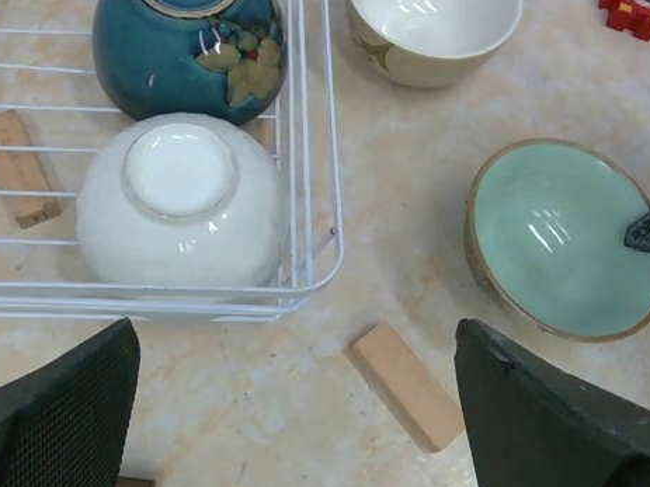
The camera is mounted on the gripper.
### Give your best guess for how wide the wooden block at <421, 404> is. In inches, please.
1.1

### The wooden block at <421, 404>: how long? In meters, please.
0.074

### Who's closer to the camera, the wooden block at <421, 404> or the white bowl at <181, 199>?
white bowl

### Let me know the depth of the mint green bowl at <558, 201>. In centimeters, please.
36.5

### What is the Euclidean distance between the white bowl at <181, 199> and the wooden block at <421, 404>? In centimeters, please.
17.3

